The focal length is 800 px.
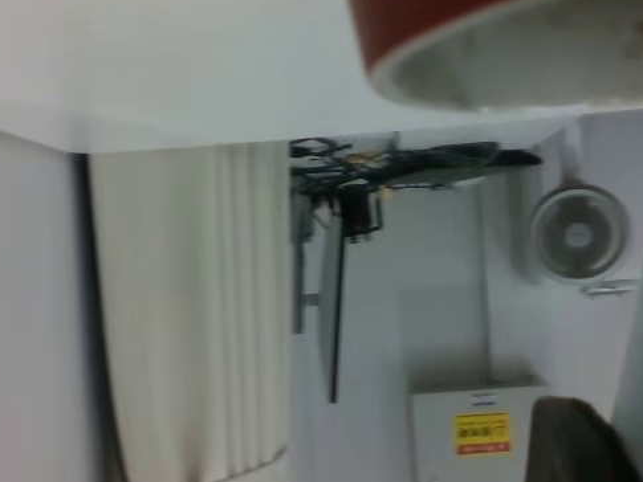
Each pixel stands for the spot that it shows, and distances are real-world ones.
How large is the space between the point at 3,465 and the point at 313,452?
2.787 m

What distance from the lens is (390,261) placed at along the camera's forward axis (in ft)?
10.659

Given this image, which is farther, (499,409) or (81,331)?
(499,409)

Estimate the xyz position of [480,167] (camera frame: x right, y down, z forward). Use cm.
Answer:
(33.3, -15.5, 169.5)

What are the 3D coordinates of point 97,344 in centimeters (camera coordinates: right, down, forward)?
(-22.3, 10.4, 80.6)

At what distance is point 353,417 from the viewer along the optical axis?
3272 millimetres

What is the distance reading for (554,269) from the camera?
2.705 metres

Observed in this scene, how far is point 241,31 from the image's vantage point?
0.386m

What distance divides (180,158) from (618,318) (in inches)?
106.30

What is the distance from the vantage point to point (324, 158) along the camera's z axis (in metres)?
1.565

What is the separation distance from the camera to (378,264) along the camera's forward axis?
3256 mm

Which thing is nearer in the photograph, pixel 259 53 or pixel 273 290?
pixel 259 53

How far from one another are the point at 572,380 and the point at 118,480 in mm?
2608

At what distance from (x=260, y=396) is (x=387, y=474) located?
2.588 m

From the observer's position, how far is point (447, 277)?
126.71 inches

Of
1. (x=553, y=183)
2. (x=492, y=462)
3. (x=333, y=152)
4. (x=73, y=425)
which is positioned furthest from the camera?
(x=492, y=462)

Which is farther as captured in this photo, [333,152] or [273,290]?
[333,152]

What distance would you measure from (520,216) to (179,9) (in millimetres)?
2940

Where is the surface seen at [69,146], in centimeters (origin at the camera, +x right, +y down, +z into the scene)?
(-21.8, -8.2, 69.7)

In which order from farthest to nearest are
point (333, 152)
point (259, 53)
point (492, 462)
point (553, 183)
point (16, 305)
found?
1. point (492, 462)
2. point (553, 183)
3. point (333, 152)
4. point (16, 305)
5. point (259, 53)

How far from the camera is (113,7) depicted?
1.110ft

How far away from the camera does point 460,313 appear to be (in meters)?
3.211

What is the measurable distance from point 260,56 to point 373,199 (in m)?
1.961
